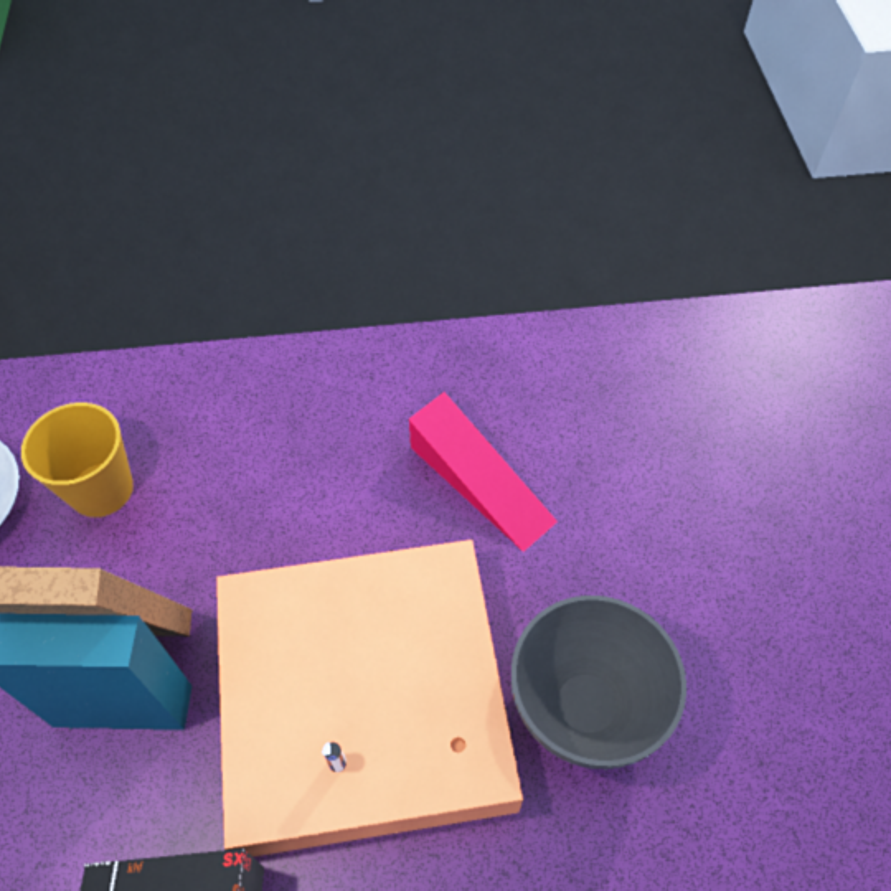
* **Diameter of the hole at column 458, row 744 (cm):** 1.1 centimeters
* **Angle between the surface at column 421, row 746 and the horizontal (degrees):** 0 deg
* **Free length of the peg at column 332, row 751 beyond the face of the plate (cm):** 3.3 centimeters
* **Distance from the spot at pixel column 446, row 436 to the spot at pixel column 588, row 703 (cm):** 24.8 centimeters
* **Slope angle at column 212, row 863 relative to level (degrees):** 32 deg
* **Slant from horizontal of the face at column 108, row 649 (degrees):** 0 deg
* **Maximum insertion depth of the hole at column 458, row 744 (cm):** 0.8 centimeters
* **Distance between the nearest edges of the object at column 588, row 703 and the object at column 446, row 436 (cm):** 8.8 centimeters
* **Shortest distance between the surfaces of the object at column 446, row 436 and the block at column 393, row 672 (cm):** 3.9 centimeters
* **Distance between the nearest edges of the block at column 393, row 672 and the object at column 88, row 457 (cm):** 12.6 centimeters
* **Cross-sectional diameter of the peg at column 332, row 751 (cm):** 1.2 centimeters
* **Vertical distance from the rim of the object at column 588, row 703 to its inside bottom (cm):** 6.3 centimeters
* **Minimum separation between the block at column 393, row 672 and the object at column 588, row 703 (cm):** 0.9 centimeters
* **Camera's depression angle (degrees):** 58 deg
